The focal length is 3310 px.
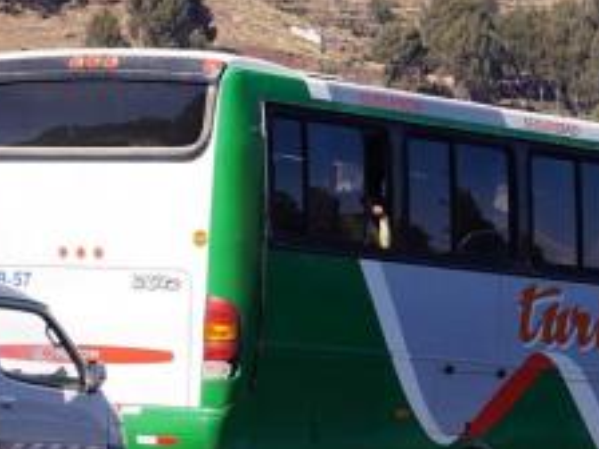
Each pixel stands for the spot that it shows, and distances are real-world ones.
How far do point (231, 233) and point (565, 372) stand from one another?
4683 millimetres

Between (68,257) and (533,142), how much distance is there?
4.58 m

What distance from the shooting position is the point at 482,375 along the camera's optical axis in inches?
1031

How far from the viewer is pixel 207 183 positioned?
76.9 feet

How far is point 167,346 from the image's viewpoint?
23.6 meters

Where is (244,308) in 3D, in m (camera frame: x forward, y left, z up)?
(23.44, 0.39, -0.60)

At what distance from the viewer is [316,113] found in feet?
80.0

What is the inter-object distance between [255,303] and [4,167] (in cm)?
239

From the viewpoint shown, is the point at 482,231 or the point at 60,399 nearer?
the point at 60,399

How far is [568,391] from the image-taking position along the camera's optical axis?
1072 inches

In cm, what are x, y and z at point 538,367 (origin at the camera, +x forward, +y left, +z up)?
(2674, -192, -115)

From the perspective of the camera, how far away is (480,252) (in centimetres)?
2613

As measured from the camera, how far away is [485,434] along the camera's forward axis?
26.3 m

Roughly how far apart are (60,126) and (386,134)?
2.51 meters

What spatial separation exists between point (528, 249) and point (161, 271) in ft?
13.6

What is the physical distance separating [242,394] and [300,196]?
5.15 ft

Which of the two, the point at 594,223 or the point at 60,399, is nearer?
the point at 60,399

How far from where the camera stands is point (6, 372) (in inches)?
848

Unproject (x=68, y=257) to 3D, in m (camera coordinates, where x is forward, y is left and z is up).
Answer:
(24.17, 1.69, -0.24)

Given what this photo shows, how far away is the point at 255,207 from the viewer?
77.2 feet
